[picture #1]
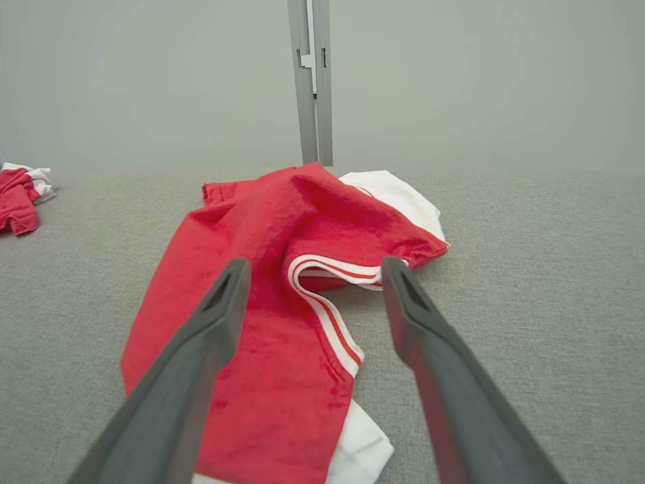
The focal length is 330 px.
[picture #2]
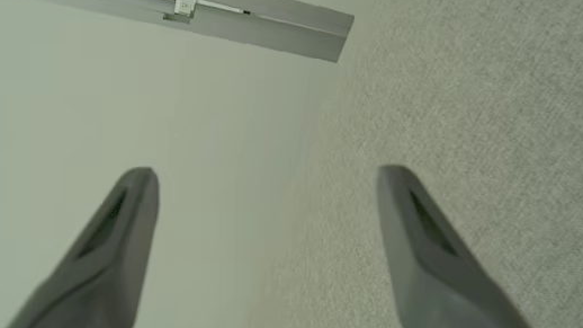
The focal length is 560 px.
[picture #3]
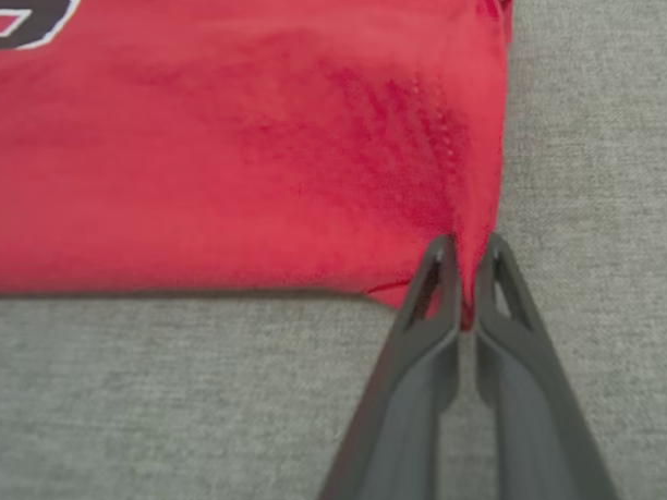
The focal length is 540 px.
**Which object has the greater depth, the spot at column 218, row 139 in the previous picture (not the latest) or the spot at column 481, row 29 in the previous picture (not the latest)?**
spot at column 218, row 139 in the previous picture (not the latest)

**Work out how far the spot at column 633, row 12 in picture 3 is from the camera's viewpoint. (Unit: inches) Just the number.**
5.7

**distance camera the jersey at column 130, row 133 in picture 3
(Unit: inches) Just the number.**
5.7

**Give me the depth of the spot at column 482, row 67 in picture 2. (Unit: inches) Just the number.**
9.8

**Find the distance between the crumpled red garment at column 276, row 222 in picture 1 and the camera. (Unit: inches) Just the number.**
8.7

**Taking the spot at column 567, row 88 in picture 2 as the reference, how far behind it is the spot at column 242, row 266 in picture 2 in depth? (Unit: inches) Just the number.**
32.5

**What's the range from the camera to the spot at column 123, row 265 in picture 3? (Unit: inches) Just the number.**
5.0

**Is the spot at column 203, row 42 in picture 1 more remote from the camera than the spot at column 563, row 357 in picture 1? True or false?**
True

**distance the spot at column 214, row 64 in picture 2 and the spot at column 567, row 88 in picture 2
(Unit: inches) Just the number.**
24.7

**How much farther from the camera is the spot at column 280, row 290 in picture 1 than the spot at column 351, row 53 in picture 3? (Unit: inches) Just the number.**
4.0

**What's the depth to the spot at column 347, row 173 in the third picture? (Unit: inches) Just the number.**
4.9

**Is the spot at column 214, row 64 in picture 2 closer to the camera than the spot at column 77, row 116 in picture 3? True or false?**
False

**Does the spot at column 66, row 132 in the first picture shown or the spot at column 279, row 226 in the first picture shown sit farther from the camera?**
spot at column 66, row 132 in the first picture shown

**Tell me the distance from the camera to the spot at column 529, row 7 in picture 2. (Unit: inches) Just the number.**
8.9

